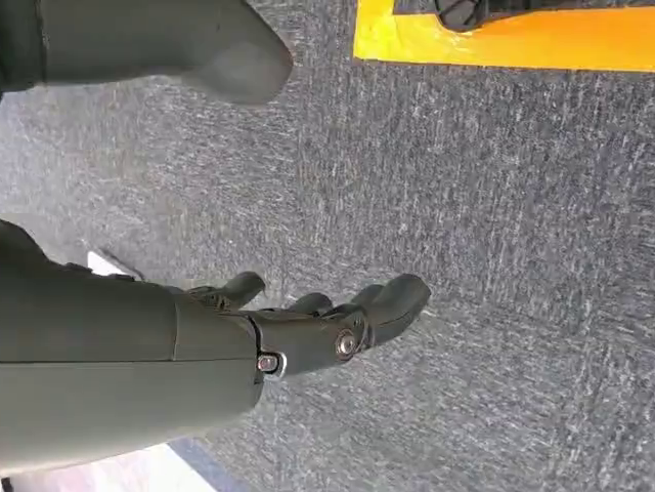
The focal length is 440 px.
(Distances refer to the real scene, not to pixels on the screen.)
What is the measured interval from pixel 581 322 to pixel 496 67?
348mm

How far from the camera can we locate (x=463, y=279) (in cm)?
67.5

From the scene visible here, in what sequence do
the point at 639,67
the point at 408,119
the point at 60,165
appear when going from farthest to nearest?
the point at 60,165, the point at 408,119, the point at 639,67

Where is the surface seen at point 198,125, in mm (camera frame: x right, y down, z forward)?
(-286, -265, 962)

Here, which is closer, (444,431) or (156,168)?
(444,431)

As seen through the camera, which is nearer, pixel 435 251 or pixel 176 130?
pixel 435 251

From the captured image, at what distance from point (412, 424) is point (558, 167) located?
0.498 metres

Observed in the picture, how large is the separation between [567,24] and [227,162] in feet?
2.099

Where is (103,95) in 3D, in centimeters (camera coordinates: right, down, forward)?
(-61.6, -41.3, 118.3)

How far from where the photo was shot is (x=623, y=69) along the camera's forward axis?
1.651 ft

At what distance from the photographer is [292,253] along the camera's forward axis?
0.873m

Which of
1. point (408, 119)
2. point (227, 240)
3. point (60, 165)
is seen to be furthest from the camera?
point (60, 165)

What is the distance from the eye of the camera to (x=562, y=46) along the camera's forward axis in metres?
0.531

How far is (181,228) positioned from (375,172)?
0.577m

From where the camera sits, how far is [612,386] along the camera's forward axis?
1.924 feet

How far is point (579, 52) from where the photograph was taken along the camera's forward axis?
1.716 feet

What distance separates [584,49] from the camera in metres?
0.519

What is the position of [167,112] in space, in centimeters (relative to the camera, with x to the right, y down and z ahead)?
(-37.8, -31.5, 102.4)

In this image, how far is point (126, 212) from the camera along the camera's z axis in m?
1.239

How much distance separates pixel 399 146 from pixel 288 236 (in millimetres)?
295

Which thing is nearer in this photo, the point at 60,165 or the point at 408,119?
the point at 408,119

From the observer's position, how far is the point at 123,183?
1215 millimetres

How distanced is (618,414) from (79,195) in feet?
4.882
